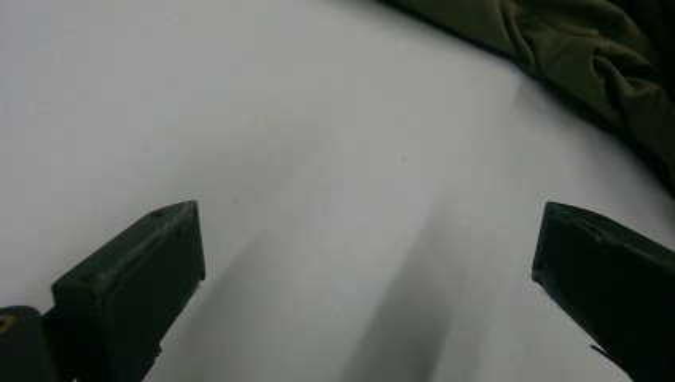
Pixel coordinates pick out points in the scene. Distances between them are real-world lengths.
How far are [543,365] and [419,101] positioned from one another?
0.125 meters

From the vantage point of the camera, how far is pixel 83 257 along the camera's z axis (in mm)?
106

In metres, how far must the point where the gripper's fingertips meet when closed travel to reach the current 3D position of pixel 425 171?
0.053

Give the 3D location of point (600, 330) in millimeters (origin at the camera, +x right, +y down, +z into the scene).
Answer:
(56, 29, 72)

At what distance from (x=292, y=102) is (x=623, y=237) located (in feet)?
0.422

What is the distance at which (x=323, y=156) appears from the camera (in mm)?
146

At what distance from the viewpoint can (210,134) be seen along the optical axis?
139 mm

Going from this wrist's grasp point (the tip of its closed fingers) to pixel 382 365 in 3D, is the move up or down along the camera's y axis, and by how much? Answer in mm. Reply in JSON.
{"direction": "down", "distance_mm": 47}

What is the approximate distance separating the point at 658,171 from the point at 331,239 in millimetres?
192

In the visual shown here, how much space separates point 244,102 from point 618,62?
0.188 meters

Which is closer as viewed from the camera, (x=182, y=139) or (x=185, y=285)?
(x=185, y=285)

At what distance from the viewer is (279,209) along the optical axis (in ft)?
0.423

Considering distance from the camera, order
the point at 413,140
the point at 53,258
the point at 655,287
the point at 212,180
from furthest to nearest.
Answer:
the point at 413,140
the point at 212,180
the point at 53,258
the point at 655,287

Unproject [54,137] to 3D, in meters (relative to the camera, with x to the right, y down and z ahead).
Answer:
(-0.102, -0.019, 0.124)

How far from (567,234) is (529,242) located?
0.242 feet

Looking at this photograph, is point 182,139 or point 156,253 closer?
point 156,253

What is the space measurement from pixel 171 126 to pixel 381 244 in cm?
9.5

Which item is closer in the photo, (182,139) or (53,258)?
(53,258)

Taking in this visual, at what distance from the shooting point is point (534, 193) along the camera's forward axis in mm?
161

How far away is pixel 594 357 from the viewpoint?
12.5cm

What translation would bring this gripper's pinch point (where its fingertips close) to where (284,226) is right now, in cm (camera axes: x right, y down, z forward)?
(-2.9, 0.5, 1.2)

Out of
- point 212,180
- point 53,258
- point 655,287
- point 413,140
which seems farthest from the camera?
point 413,140

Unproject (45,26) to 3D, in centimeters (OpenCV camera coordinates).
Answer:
(-12.7, -7.2, 15.0)

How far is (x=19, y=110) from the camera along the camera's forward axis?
0.127m

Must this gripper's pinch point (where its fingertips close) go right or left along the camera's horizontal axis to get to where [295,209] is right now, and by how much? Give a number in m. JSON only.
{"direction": "left", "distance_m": 0.025}

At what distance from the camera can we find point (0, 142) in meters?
0.119

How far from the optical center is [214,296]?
0.108m
